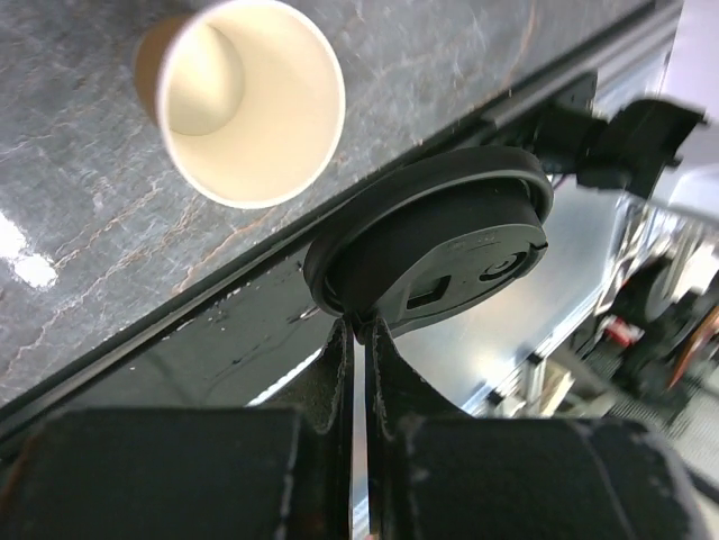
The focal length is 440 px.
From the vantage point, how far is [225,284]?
13.15 inches

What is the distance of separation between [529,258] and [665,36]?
64.8cm

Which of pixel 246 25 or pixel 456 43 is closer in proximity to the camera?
pixel 246 25

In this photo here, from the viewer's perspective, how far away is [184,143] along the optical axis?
254mm

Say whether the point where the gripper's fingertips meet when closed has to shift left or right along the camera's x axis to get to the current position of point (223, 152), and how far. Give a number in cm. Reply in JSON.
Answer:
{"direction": "left", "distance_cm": 7.8}

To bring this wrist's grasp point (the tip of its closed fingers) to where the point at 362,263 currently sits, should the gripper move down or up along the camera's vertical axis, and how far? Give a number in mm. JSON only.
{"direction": "up", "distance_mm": 21}

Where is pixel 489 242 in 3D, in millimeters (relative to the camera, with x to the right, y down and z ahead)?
(36, -9, 128)

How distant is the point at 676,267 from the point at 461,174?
1.468 metres

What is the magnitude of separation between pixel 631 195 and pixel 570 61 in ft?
0.580

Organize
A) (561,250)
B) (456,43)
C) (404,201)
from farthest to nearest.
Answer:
(561,250)
(456,43)
(404,201)

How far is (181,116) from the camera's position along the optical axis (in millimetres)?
258

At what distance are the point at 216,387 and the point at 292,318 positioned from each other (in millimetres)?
85

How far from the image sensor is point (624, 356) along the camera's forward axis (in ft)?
12.745

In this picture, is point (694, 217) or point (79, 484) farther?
point (694, 217)

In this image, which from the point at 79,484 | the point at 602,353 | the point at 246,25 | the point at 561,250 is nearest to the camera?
the point at 79,484

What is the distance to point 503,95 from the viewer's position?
17.25 inches

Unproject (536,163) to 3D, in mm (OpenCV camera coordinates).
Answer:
(51, -33, 132)

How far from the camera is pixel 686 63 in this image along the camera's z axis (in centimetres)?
62.2

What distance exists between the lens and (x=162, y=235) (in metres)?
0.285

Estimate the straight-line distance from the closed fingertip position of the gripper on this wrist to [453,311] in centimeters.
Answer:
4.1

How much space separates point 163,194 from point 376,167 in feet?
0.573

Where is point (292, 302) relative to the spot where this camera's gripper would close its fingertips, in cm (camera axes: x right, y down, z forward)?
(-6.2, 0.8, 23.3)

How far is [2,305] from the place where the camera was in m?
0.245

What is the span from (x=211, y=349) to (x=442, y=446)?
346 millimetres

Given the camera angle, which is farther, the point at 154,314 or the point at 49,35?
the point at 154,314

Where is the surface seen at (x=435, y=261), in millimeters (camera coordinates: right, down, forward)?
(20, -3, 126)

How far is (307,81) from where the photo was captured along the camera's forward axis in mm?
215
